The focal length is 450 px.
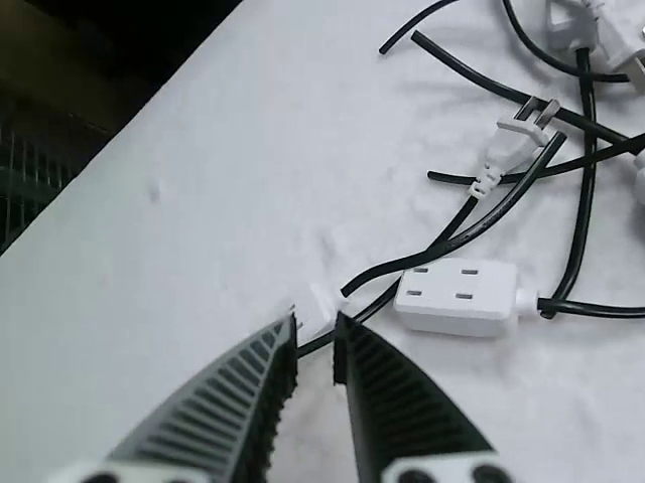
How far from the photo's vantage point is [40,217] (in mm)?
464

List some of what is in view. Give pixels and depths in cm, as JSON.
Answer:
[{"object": "four-slot outlet", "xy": [459, 297], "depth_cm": 18.5}, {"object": "loose plug", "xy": [509, 142], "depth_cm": 20.9}, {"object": "small white plug", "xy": [315, 301], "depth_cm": 22.4}]

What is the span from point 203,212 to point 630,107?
0.256 meters

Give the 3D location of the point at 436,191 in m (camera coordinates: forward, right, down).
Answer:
(0.229, 0.057, -0.025)

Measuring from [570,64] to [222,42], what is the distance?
0.898ft

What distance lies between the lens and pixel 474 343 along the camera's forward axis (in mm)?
197

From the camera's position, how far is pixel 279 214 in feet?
0.931

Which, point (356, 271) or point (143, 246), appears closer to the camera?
point (356, 271)

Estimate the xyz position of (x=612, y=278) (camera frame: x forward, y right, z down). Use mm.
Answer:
(177, 112, 14)

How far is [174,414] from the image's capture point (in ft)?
0.294

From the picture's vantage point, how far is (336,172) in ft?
0.885

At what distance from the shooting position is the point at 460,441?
0.085 m

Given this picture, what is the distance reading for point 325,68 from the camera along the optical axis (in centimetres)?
30.2

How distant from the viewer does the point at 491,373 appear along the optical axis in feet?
0.622

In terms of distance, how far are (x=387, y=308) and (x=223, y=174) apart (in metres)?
0.167

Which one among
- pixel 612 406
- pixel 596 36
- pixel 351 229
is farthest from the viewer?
pixel 351 229

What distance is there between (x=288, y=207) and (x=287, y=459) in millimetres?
140
